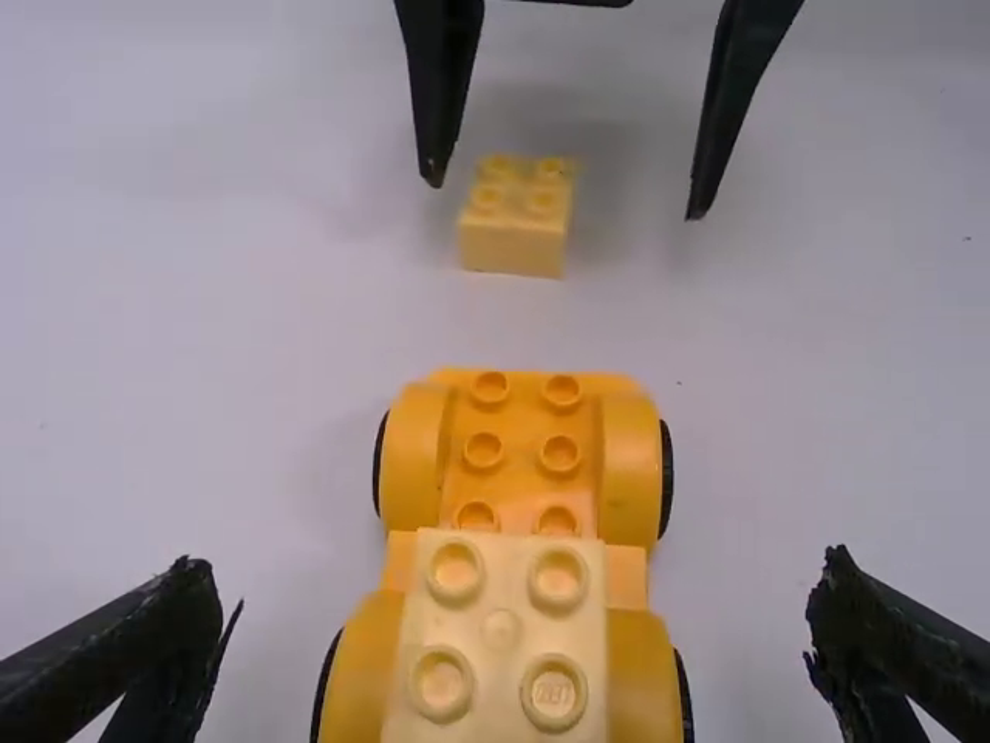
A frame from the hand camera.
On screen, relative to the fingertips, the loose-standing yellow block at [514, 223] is higher.
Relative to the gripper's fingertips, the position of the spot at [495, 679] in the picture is lower.
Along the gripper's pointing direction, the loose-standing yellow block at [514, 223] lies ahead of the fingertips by 4 in.
